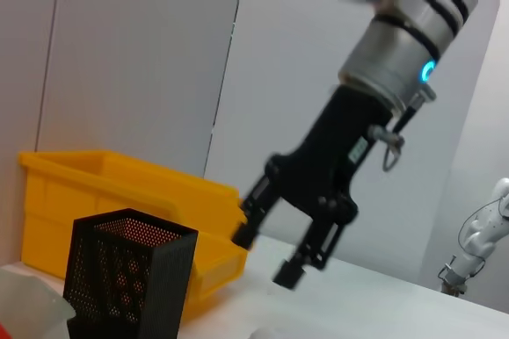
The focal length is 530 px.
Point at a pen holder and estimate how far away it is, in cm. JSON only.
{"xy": [132, 256], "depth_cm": 39.3}
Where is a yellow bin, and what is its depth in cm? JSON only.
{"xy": [71, 184], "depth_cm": 53.4}
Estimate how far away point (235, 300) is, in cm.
61.7
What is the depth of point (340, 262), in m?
0.874
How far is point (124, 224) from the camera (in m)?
0.473
